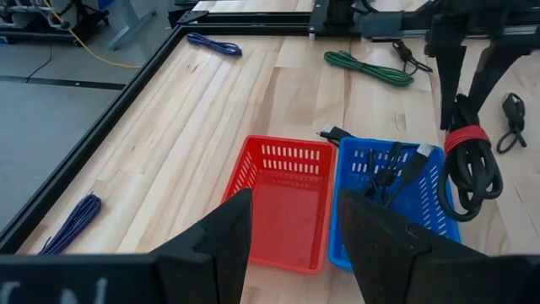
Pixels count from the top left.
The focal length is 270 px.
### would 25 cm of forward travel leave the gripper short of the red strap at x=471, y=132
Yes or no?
No.

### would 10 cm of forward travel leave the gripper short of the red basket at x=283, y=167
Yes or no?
Yes.

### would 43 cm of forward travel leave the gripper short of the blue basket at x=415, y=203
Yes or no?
No.

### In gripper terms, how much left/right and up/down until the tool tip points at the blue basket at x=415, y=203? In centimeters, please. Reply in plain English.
Correction is 16.1 cm to the right and 11.2 cm down.

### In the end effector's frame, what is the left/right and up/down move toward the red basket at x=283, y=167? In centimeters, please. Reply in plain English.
The sideways and vertical offset from the gripper's axis to the red basket at x=283, y=167 is 0.5 cm to the right and 8.8 cm down.

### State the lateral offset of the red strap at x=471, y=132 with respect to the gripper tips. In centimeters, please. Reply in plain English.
For the red strap at x=471, y=132: 14.0 cm to the right.

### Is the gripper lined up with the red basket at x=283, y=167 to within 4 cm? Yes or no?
No.

